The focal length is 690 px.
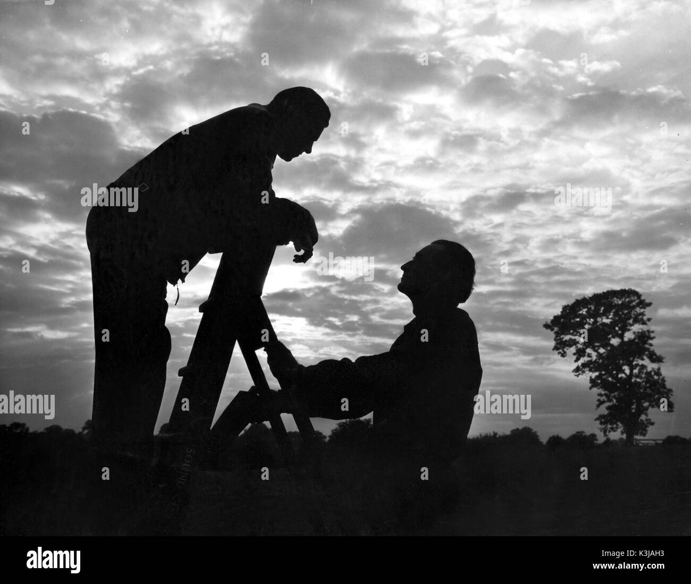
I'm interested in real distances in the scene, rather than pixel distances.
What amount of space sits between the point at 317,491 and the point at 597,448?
638 cm

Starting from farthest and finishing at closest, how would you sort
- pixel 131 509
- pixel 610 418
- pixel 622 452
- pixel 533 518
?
1. pixel 610 418
2. pixel 622 452
3. pixel 533 518
4. pixel 131 509

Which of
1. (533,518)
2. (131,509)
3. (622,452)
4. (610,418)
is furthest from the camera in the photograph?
(610,418)

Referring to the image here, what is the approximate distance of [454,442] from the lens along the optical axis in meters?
5.66

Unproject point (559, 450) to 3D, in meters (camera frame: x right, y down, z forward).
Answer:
(2.85, 2.11, 9.19)

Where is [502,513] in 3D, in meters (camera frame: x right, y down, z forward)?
(1.40, 1.97, 6.13)

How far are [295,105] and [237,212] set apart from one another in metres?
1.03

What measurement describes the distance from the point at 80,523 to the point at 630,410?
75.8 ft

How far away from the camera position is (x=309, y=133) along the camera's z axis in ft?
18.6

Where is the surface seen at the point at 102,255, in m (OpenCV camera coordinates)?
(-1.97, -0.29, 5.59)

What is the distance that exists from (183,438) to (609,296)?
21101mm

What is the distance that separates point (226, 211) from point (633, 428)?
22.9 m

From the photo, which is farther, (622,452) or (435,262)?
(622,452)

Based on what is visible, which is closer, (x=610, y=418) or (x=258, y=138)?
(x=258, y=138)

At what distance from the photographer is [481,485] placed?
247 inches

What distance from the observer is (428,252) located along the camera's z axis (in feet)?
19.6

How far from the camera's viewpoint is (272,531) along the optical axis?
5.72 metres

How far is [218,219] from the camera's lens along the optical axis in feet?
18.0

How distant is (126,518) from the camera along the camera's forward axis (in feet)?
16.6

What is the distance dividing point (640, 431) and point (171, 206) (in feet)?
76.4

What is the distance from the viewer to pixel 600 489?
7.58 meters

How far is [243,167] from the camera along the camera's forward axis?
542 centimetres

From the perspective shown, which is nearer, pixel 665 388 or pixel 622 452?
pixel 622 452
